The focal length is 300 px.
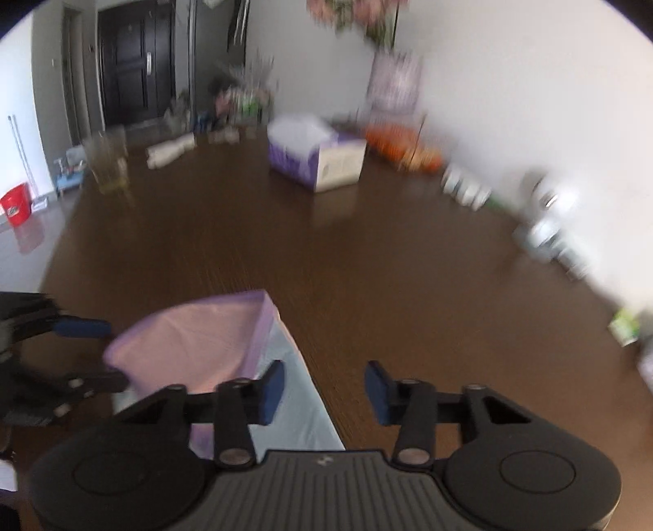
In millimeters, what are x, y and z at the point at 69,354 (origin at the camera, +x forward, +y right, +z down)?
(208, -240, 56)

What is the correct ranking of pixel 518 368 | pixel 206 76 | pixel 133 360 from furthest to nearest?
1. pixel 206 76
2. pixel 518 368
3. pixel 133 360

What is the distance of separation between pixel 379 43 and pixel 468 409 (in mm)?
800

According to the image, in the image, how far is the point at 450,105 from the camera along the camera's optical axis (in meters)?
0.56

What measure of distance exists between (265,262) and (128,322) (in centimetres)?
15.5

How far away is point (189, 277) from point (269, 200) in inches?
7.04

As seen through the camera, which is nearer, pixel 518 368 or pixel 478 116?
pixel 518 368

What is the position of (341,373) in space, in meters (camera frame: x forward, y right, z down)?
(0.236, 0.013, 0.062)

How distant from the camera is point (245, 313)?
265mm

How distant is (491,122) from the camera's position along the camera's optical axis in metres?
0.49

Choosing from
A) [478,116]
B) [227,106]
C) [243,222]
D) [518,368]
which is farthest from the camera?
[227,106]

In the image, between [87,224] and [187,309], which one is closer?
[187,309]

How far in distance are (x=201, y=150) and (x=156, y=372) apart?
520mm

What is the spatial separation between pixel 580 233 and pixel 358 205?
15.73 inches

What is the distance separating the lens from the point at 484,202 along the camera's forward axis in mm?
510

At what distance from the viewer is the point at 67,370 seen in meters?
0.20

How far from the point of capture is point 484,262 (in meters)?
0.37

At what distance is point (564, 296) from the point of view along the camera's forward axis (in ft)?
1.13

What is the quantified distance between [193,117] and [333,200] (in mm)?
2476

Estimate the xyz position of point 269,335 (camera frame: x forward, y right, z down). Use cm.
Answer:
(25.1, -4.6, 3.4)

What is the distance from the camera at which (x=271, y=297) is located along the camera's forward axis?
28.5 cm

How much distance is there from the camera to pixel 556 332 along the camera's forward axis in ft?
0.96

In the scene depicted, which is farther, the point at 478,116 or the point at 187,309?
the point at 478,116
